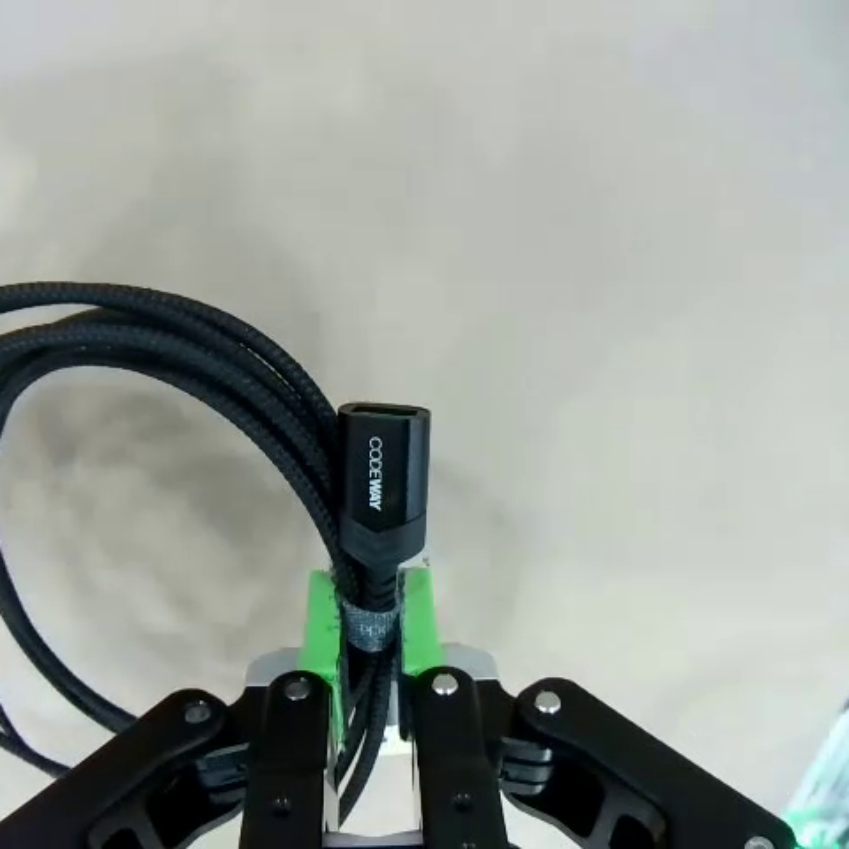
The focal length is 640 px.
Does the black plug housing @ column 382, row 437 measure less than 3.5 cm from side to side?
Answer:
Yes
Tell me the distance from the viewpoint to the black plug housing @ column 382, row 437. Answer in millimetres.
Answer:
About 122 mm
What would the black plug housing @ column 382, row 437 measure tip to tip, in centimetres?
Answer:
About 3.5 cm
